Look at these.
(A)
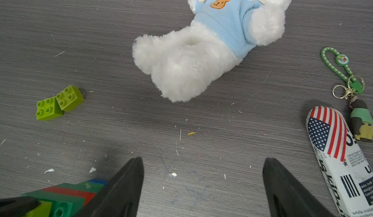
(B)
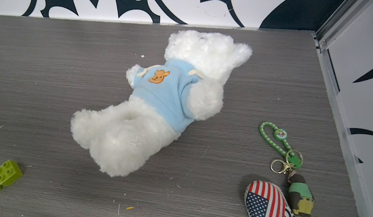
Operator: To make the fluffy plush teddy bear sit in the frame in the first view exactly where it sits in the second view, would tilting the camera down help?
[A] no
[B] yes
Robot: A
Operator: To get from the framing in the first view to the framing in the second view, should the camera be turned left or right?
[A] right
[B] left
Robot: A
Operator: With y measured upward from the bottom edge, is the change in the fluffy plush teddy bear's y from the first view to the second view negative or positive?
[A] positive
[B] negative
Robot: B
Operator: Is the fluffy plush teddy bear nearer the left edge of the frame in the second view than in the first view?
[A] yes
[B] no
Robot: A
